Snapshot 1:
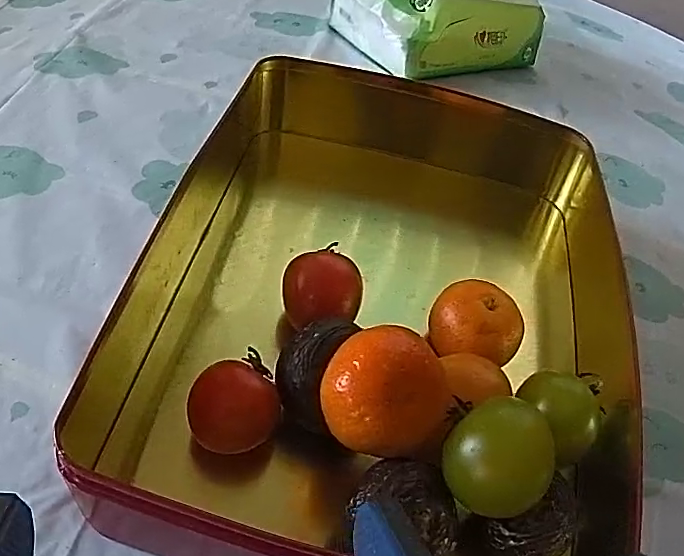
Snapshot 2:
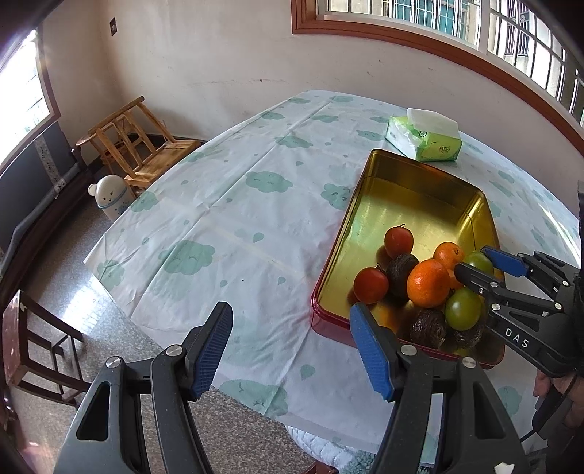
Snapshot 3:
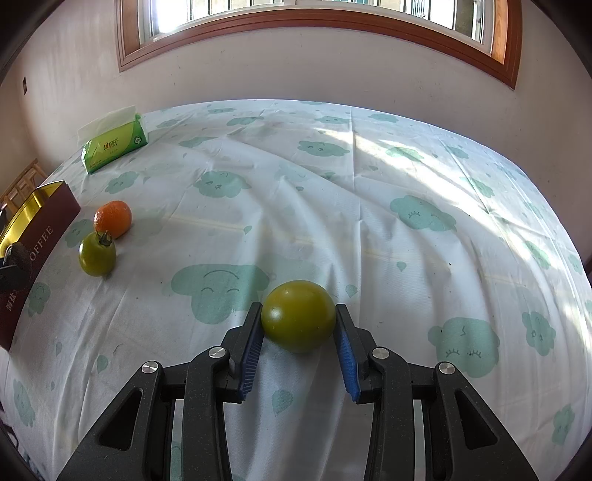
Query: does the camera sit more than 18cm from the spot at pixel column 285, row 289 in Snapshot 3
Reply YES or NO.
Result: NO
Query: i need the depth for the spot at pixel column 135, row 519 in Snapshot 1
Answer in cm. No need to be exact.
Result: Somewhere near 16cm.
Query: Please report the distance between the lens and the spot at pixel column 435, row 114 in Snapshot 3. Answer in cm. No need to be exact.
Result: The spot at pixel column 435, row 114 in Snapshot 3 sits about 53cm away.
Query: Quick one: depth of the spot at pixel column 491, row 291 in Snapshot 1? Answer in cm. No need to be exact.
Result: I'd say 24cm.
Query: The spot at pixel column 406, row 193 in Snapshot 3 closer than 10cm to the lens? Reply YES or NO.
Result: NO
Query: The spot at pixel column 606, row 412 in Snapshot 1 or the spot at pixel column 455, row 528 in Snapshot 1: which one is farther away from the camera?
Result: That would be the spot at pixel column 606, row 412 in Snapshot 1.
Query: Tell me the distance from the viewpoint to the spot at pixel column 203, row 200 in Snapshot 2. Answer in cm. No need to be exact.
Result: Approximately 28cm.
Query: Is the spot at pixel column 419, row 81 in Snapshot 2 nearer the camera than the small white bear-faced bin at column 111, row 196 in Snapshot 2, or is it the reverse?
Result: That would be the spot at pixel column 419, row 81 in Snapshot 2.
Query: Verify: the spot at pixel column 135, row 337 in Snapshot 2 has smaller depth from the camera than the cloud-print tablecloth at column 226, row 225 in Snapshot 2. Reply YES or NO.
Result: NO
